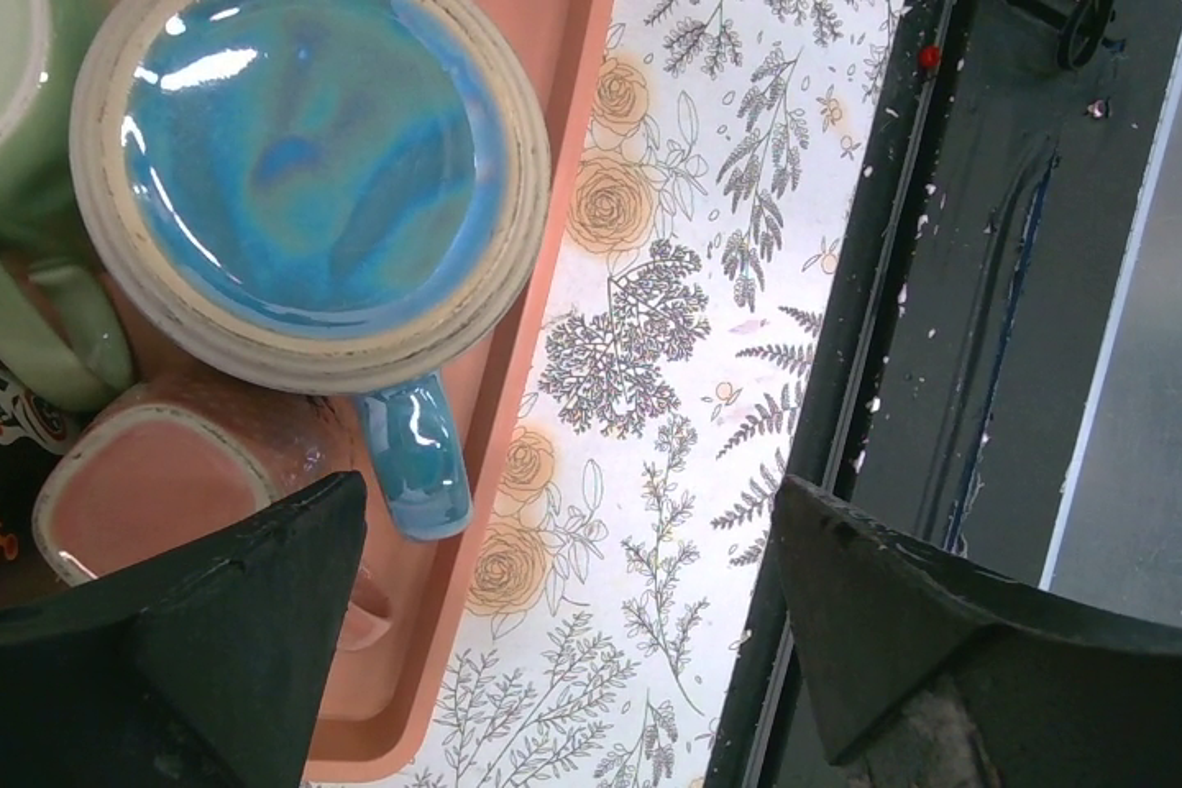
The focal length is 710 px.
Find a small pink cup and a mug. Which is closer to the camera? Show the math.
Small pink cup: pixel (206, 444), depth ≈ 14.6 cm
Mug: pixel (312, 160), depth ≈ 12.5 cm
Comparison: 12.5 < 14.6
Answer: mug
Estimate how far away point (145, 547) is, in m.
0.145
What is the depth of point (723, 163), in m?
0.286
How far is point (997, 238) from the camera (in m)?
0.325
